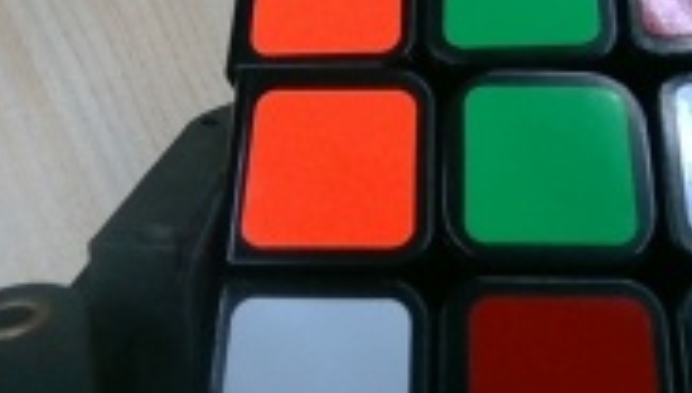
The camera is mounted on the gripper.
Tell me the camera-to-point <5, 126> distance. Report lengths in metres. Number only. 0.145
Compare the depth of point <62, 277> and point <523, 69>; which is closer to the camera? point <523, 69>
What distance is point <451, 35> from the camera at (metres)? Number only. 0.070
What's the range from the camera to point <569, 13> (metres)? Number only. 0.069
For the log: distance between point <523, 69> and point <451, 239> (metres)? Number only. 0.016
